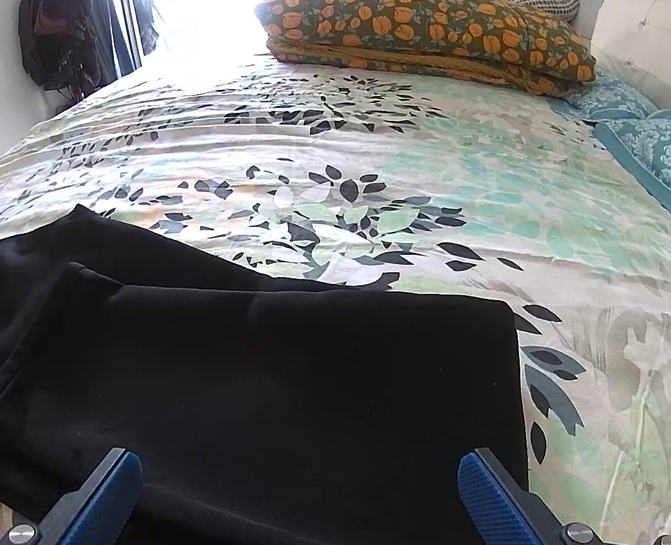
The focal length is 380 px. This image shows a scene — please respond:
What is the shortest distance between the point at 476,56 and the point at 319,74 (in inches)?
16.89

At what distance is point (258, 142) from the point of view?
0.490 metres

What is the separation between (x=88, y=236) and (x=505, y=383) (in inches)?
12.42

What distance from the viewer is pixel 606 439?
6.73 inches

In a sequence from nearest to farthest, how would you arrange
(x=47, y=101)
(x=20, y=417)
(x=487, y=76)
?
(x=20, y=417) < (x=487, y=76) < (x=47, y=101)

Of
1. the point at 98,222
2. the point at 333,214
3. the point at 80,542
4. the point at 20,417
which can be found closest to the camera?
the point at 80,542

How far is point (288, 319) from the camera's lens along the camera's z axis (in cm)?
20.2

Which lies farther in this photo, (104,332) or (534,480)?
(104,332)

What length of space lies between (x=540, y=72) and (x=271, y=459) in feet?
3.806

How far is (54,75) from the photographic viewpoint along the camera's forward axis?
172.4 centimetres

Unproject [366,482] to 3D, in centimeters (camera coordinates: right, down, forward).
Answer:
(1.6, 9.2, 15.1)

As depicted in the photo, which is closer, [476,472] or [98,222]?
[476,472]

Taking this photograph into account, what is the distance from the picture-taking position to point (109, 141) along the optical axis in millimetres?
546

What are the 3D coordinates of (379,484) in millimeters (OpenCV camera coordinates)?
(22, 93, 151)

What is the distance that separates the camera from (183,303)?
212mm

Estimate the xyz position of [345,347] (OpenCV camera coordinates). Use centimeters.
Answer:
(0.5, 3.8, 19.2)

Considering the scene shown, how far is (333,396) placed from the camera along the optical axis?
18.3cm

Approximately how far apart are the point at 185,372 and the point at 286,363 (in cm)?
5.6

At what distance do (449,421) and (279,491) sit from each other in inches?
3.44

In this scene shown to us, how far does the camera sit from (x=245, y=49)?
127.4cm

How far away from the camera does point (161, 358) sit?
19.4 centimetres

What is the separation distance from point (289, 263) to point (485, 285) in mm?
148

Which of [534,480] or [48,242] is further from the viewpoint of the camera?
[48,242]
